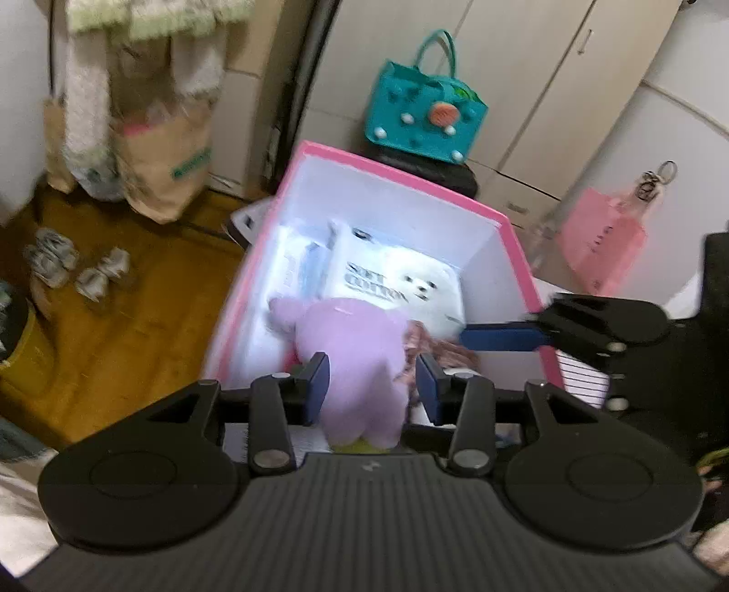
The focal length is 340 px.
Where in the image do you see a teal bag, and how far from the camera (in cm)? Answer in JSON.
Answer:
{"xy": [424, 119], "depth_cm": 80.9}

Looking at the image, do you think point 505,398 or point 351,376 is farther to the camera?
point 351,376

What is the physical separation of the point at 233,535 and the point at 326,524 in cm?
1.4

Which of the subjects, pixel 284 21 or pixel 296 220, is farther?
pixel 284 21

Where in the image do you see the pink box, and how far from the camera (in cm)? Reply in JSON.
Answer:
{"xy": [401, 199], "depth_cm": 30.5}

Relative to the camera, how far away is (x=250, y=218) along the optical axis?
45.9cm

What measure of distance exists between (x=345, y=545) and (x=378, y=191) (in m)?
0.29

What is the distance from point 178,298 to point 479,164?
110.4cm

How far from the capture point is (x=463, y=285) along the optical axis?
1.165 ft

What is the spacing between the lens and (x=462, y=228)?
0.33 meters

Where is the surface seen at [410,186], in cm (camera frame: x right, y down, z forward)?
(3.8, -8.5, 29.5)

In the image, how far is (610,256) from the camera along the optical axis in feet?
2.79

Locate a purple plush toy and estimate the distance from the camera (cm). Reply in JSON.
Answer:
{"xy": [356, 360], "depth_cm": 19.4}

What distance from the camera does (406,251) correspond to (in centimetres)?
33.6

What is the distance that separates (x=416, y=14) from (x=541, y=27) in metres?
0.39

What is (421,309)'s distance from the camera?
300mm

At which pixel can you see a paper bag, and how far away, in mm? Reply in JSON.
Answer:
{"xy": [160, 155], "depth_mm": 784}

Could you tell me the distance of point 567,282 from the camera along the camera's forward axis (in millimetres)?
1104

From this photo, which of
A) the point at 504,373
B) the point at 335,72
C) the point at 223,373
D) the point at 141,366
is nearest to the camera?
the point at 223,373

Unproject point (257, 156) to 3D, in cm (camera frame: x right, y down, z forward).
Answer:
(-43.0, -48.6, 121.3)

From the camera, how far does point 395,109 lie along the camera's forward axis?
78.7cm
